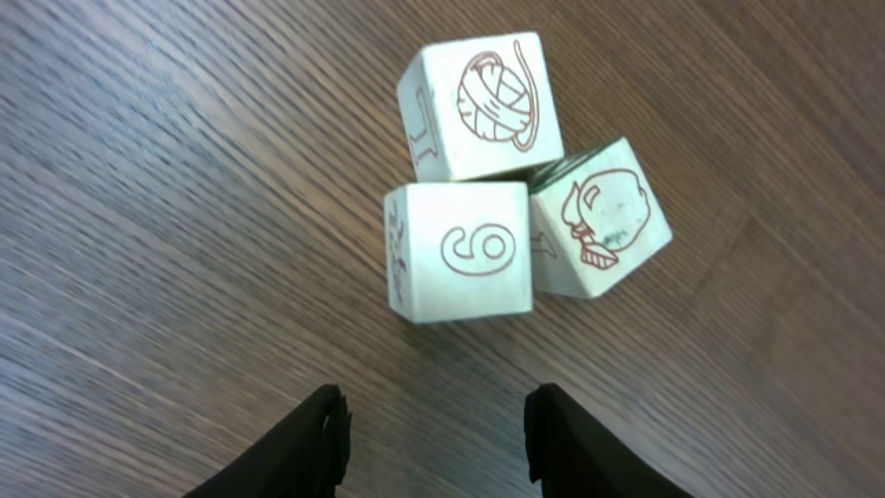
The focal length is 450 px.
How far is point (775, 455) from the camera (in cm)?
16.7
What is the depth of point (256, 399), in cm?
11.5
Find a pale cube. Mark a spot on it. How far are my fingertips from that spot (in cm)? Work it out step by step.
Where the fingertips would meet: at (438, 409), depth ≈ 9.5 cm
Pale cube: at (477, 108), depth ≈ 9.9 cm
Forward = object depth − fingertip depth = 9.9 − 9.5 = 0.4 cm
Right of the fingertips ≈ 0.9 cm
Down from the fingertips ≈ -6.5 cm
Distance = √(forward² + right² + down²) = √(0.4² + 0.9² + (-6.5)²) = 6.6 cm
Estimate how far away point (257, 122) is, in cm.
11.3
